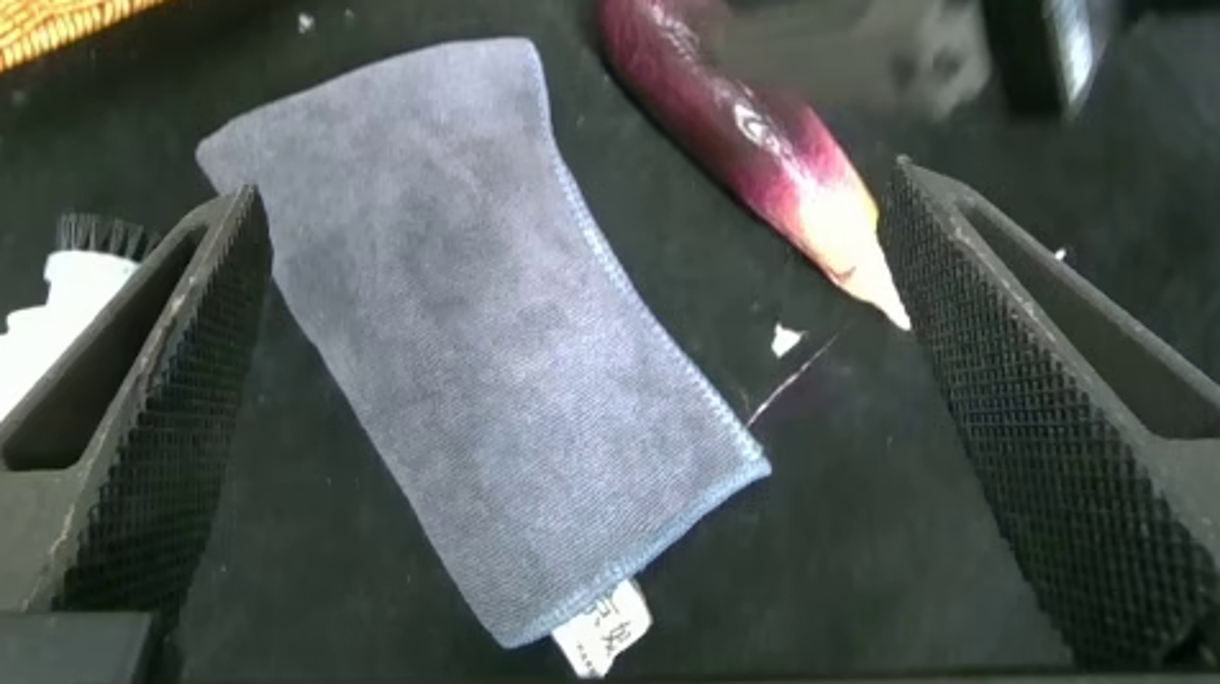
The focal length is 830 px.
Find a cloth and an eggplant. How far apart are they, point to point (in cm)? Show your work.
Cloth: pixel (565, 447), depth ≈ 23.8 cm
Eggplant: pixel (754, 134), depth ≈ 28.8 cm
Difference in the image plane ≈ 11.8 cm
Depth difference = 28.8 - 23.8 = 5.0 cm
Straight-line distance = sqrt(difference in the image plane^2 + depth difference^2) = sqrt(11.8^2 + 5.0^2) = 12.8 cm
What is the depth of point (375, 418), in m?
0.23
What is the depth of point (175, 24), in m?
0.27
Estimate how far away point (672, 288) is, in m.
0.29
